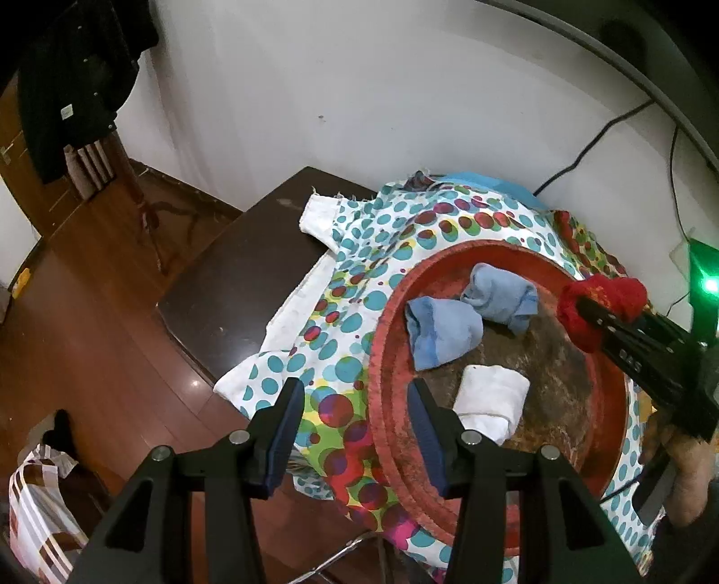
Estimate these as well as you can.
Query: Does point (444,341) appear closer to the camera than point (438,408) in this picture? (Y/N)
Result: N
Query: Depth check: is point (397,476) in front of point (513,326) from the camera's point of view? (Y/N)
Result: Y
Query: Need to know the nearer one: point (515,353) or point (258,463).
Result: point (258,463)
Query: How far back from the lens is point (472,276), in cm?
Result: ~25.7 cm
Query: How far are point (513,326) and point (472,276) from each other, in cm?
Result: ~6.8 cm
Query: Measure the straight-line distance from point (397,476) to point (444,341). I need it in cm.
Result: ~11.5 cm
